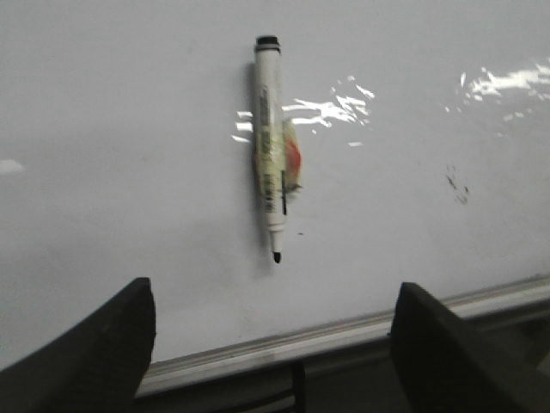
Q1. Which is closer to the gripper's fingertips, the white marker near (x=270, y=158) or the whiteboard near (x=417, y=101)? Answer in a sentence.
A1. Of the white marker near (x=270, y=158) and the whiteboard near (x=417, y=101), the one with less distance to the fingertips is the white marker.

